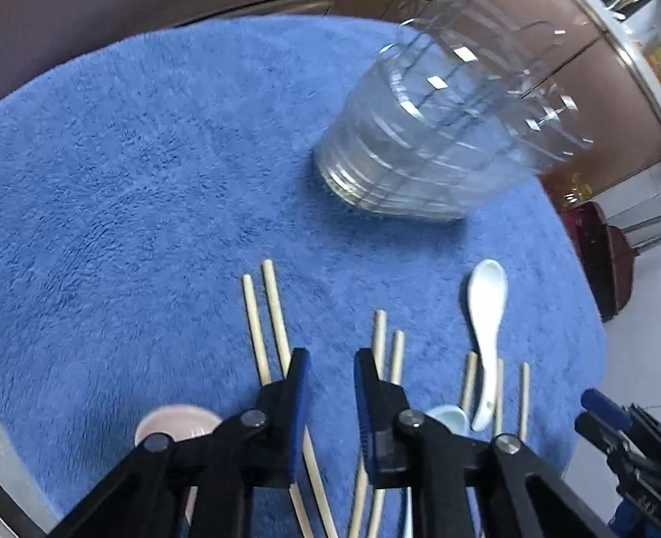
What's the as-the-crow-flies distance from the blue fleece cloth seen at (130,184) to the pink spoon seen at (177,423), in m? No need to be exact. 0.14 metres
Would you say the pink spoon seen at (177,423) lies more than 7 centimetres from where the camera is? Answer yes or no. yes
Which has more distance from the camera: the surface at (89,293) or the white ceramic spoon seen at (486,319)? the white ceramic spoon seen at (486,319)
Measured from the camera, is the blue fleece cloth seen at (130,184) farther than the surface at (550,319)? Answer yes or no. no
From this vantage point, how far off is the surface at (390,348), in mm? 205 millimetres
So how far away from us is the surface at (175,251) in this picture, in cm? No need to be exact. 17 centimetres
